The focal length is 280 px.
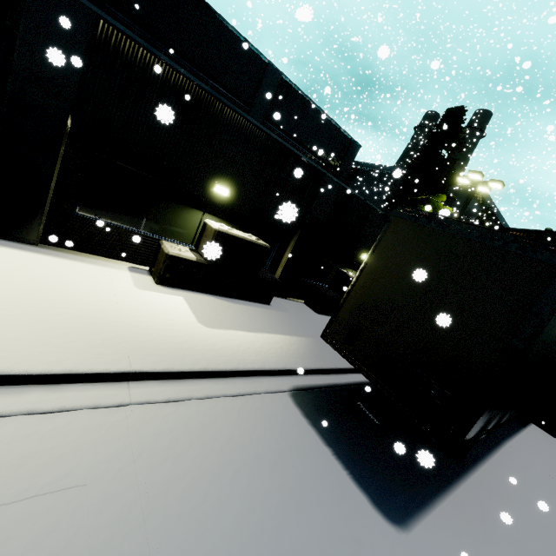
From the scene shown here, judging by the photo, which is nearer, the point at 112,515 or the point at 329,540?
the point at 112,515

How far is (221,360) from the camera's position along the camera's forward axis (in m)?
5.27

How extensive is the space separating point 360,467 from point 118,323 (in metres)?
4.86

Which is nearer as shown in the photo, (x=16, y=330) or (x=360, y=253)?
(x=16, y=330)

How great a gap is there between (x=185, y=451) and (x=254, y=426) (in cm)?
123

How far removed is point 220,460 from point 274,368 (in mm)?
2368

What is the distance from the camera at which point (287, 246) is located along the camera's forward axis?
10.6m

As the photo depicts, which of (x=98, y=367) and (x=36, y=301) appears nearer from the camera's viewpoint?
(x=98, y=367)

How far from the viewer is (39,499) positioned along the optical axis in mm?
2514

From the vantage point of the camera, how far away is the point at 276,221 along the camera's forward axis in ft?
32.4

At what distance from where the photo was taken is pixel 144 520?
8.89 feet

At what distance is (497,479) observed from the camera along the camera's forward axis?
6.20 meters

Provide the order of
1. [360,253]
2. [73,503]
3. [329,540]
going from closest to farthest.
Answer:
[73,503] → [329,540] → [360,253]

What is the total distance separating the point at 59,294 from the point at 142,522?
4.13 m

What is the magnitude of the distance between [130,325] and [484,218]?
3322cm

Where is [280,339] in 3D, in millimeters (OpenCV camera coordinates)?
(58, 1640, 7445)

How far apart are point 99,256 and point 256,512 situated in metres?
6.88

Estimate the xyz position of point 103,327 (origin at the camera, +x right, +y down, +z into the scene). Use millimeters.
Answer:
(-2947, 845, 4703)

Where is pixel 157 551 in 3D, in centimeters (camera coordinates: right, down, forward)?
(-110, 250, 254)

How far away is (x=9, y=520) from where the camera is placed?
7.59 feet

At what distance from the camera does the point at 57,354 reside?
3.73 metres

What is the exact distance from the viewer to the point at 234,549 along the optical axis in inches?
111

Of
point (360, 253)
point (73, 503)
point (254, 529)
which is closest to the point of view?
point (73, 503)
